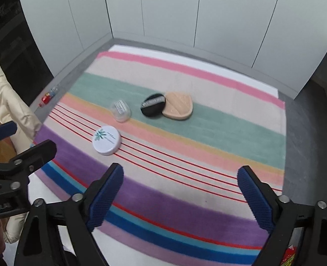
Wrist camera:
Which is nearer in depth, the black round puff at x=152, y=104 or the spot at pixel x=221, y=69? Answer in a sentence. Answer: Between the black round puff at x=152, y=104 and the spot at pixel x=221, y=69, the lens is nearest to the black round puff at x=152, y=104.
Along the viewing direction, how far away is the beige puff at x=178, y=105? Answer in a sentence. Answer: Along the camera's viewing axis, the beige puff at x=178, y=105 is 296mm out.
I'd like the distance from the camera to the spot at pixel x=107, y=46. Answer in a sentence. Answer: The camera's distance to the spot at pixel x=107, y=46 comes out to 1256mm.
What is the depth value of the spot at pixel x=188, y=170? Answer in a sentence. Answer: The z-distance from the camera to the spot at pixel x=188, y=170 is 254mm.
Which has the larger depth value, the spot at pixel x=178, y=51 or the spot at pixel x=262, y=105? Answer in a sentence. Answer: Between the spot at pixel x=178, y=51 and the spot at pixel x=262, y=105, the more distant from the lens is the spot at pixel x=178, y=51.
